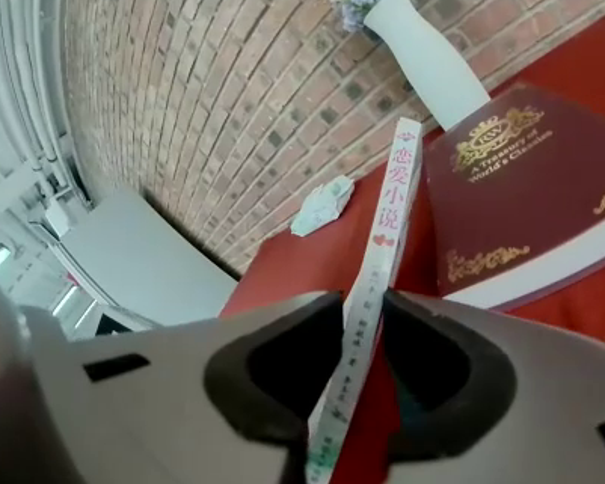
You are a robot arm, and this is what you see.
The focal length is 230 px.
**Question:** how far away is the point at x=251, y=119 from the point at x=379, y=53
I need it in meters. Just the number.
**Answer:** 0.384

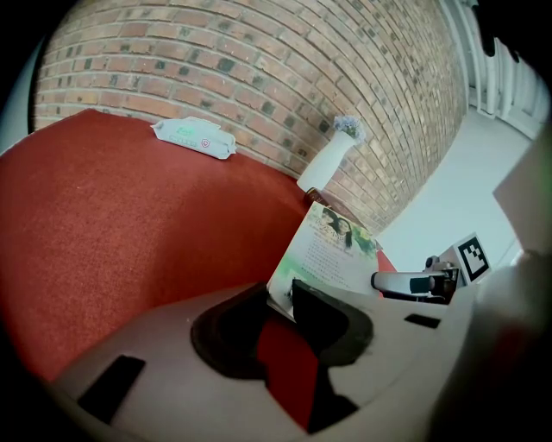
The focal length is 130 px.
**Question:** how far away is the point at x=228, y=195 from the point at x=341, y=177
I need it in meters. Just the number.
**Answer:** 0.572

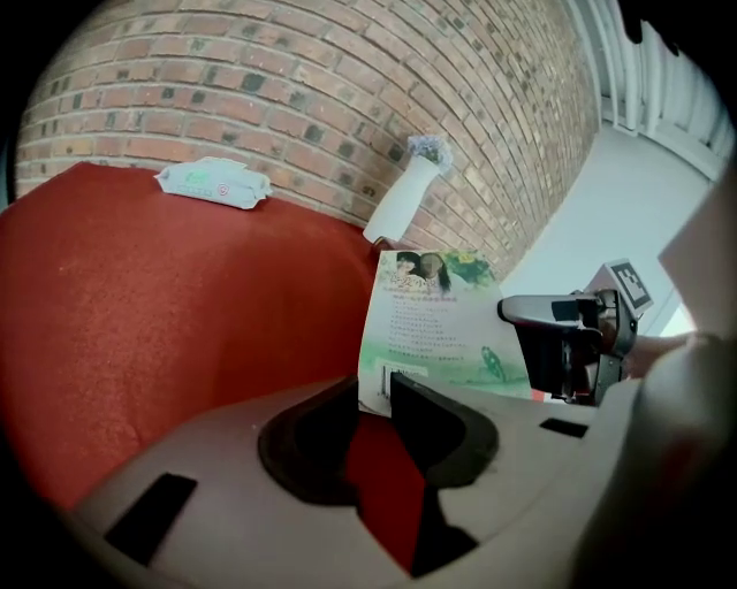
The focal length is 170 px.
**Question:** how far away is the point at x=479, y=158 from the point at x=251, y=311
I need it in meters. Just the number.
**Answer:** 0.747

